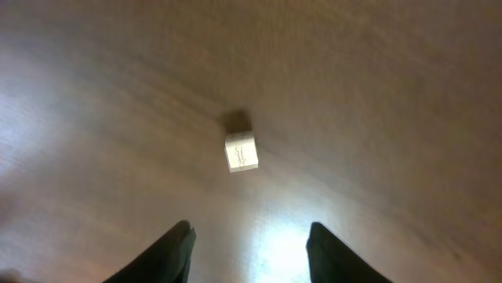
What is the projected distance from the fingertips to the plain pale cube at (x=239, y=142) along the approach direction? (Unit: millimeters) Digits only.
162
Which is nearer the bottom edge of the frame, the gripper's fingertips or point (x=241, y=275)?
point (x=241, y=275)
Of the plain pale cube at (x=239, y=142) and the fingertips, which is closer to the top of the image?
the plain pale cube at (x=239, y=142)
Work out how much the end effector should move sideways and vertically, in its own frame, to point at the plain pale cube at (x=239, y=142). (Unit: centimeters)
left 1.0 / down 3.8
